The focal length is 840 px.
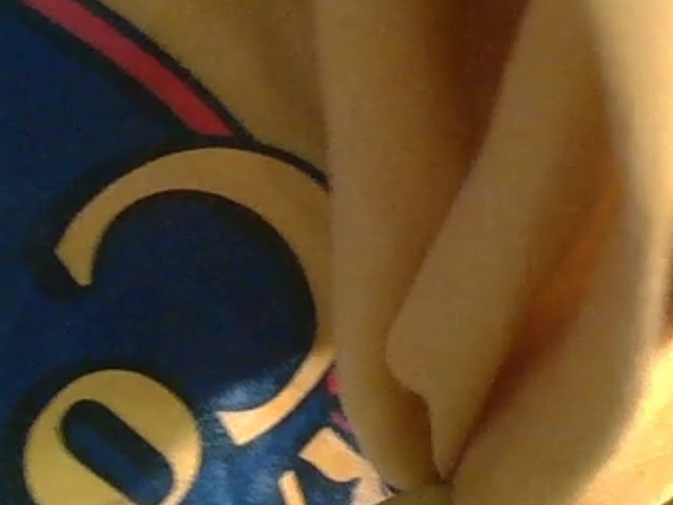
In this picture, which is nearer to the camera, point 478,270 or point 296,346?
point 478,270

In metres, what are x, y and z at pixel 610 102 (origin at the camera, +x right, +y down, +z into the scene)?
(0.022, -0.012, 0.066)

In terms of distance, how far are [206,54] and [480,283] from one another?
0.034m

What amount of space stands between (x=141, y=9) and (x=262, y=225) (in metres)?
0.027

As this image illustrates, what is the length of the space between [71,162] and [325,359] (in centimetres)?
4.2

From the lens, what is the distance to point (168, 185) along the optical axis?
0.087m

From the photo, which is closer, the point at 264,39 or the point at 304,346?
the point at 264,39

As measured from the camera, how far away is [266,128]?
0.288 ft

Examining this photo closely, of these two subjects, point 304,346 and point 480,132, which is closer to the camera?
point 480,132

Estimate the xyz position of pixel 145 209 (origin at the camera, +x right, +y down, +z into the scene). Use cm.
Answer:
(-1.9, -0.4, 8.7)

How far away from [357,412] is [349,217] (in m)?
0.024

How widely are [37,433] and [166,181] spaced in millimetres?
28

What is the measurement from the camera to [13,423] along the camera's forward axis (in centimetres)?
8.6

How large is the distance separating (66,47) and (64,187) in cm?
1.3

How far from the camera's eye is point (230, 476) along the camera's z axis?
0.346 ft

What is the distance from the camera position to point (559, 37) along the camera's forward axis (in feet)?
0.215

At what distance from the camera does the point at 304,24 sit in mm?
83

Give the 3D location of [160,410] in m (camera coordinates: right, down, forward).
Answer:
(-0.019, 0.018, 0.096)

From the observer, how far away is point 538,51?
0.221 feet

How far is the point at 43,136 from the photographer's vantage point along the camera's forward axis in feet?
0.258

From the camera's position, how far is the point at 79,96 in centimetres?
7.9
